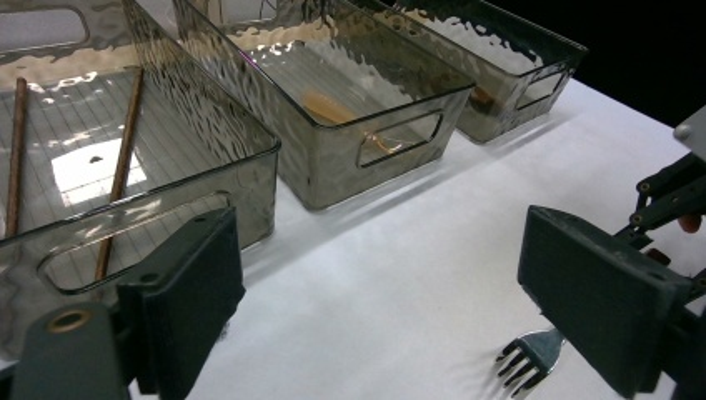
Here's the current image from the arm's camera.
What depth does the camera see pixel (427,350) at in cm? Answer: around 20 centimetres
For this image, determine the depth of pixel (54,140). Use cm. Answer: around 27 centimetres
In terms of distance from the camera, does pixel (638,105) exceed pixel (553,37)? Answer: yes
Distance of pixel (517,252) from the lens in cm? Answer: around 27 centimetres
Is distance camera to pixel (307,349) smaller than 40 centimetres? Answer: yes
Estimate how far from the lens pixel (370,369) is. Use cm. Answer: around 19 centimetres
